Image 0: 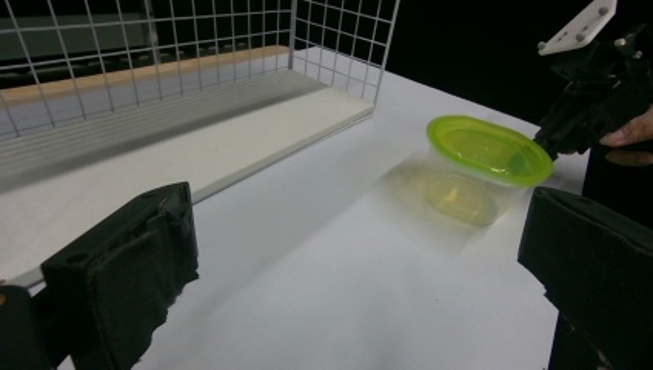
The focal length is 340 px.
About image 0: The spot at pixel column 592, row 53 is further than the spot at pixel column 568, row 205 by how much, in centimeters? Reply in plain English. Approximately 20.7cm.
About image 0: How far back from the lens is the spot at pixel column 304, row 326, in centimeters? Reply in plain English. Maybe 19.5cm.
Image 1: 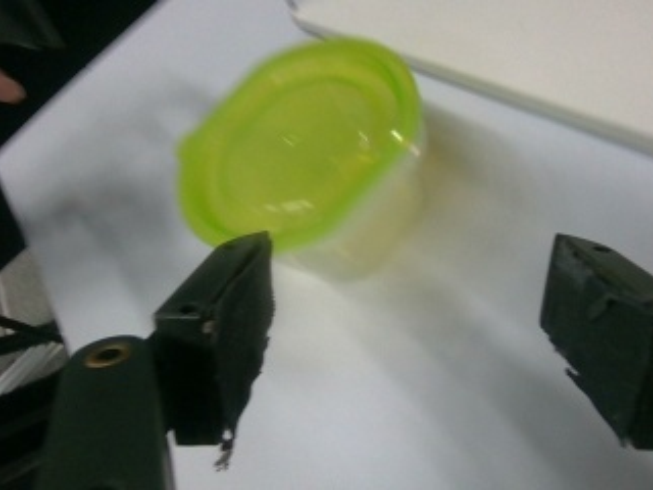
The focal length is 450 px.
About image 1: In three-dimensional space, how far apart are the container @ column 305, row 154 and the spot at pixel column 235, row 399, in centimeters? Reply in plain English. Best guess: 11.9cm.
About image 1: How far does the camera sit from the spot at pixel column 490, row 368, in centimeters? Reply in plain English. About 15.8cm.
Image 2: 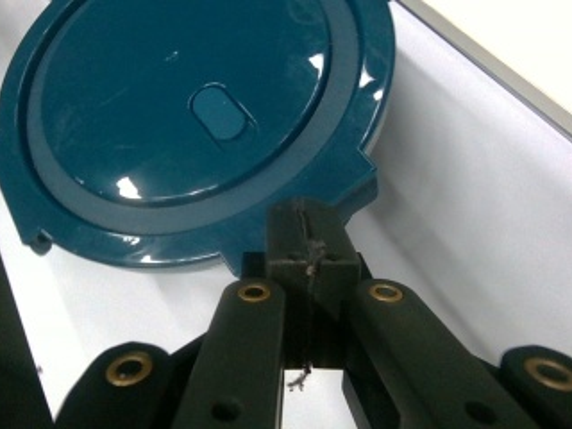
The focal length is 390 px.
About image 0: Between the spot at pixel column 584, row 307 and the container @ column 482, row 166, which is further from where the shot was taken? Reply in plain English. Looks like the container @ column 482, row 166.
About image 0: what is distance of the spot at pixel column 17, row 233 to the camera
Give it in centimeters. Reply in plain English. That's 20.1cm.
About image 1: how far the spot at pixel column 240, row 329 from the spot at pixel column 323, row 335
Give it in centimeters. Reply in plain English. It comes to 12.2cm.
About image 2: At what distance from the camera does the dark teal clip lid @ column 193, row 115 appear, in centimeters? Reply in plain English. Depth: 11.7cm.
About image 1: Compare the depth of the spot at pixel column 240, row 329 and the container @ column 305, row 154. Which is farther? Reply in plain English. The farther one is the container @ column 305, row 154.
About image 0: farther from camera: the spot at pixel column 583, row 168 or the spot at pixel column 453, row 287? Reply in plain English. Farther: the spot at pixel column 583, row 168
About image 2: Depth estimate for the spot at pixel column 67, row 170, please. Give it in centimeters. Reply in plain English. The camera is 11.8cm from the spot at pixel column 67, row 170.
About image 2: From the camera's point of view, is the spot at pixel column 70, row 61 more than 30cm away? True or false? False
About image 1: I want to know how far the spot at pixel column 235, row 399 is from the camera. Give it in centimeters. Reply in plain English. Roughly 7.6cm.
